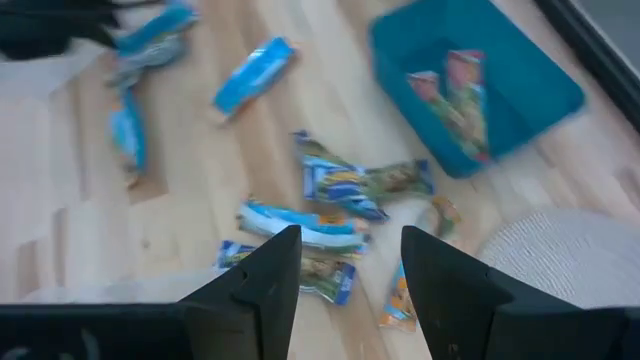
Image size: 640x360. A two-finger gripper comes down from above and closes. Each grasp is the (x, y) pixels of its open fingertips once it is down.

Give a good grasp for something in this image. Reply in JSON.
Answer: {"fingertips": [[250, 51], [285, 92]]}

